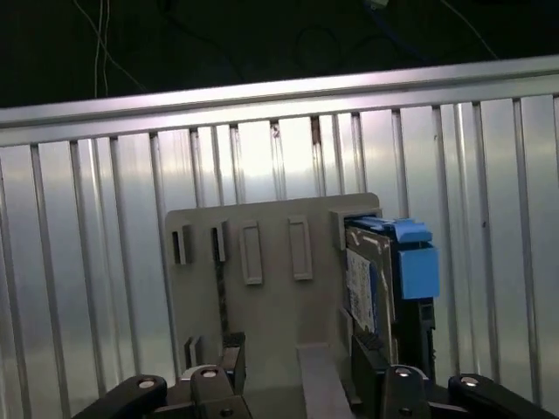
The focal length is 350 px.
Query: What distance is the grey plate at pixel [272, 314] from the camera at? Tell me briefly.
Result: About 13.2 in.
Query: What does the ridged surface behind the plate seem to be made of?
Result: It seems to be made of shiny, silvery metal.
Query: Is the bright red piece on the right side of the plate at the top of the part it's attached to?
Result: It's blue, not red, and it is at the top.
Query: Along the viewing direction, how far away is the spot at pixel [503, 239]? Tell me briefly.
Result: Estimated at 13.5 in.
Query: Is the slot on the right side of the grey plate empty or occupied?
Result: It is occupied by a part with a metal face and a blue piece at its top.
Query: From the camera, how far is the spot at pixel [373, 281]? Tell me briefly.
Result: 8.8 in, roughly.
